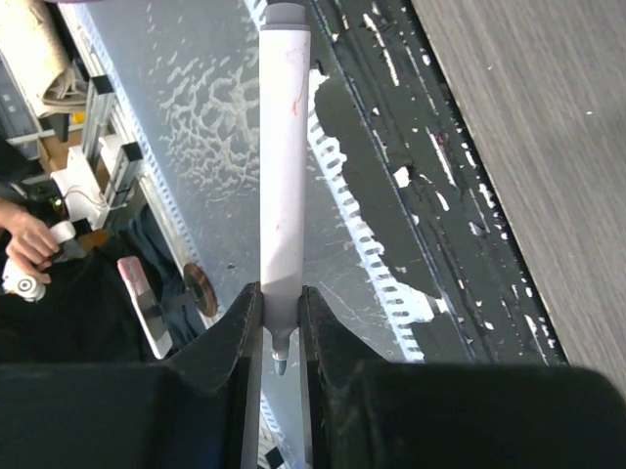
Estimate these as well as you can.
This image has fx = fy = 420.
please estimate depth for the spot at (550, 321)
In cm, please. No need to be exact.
About 25 centimetres.

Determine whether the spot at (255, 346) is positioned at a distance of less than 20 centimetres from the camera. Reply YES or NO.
YES.

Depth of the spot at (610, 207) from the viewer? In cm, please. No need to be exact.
About 21 centimetres.

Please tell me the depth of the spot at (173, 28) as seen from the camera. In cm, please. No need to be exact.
About 44 centimetres.

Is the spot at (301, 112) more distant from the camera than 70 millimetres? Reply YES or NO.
YES.

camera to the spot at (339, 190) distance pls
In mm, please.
About 343 millimetres.

